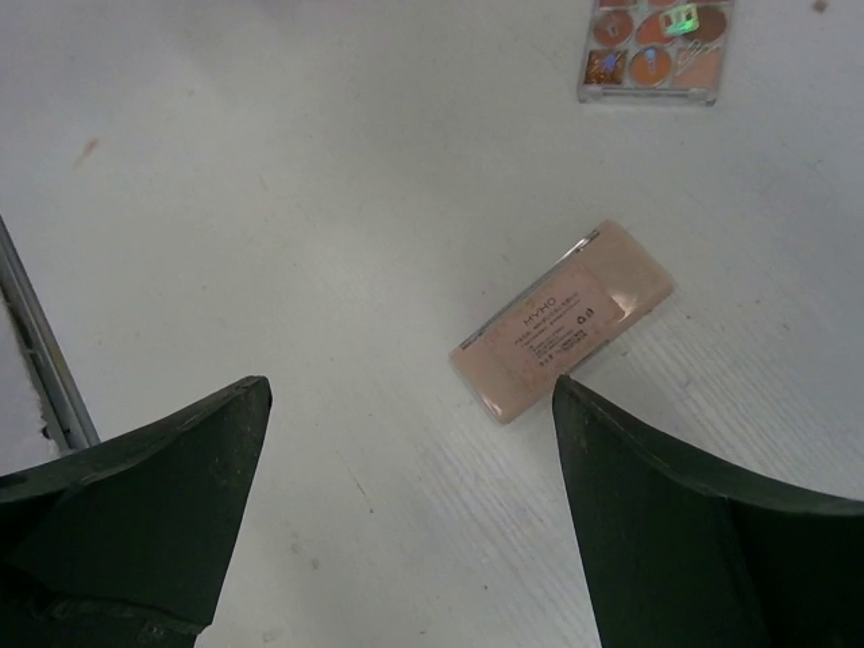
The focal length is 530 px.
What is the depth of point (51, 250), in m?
0.415
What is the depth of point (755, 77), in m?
0.245
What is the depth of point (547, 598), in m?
0.255
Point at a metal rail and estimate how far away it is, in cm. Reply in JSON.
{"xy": [41, 351], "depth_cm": 41.1}
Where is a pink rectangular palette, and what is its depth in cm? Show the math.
Location: (563, 323)
Edge pixels: (473, 391), (644, 251)
Span in pixels = √((644 − 473)² + (391 − 251)²) = 221 px
True span ≈ 10.7 cm
Distance = focal length × true span ÷ span in pixels = 530 × 10.7 ÷ 221 = 25.7 cm
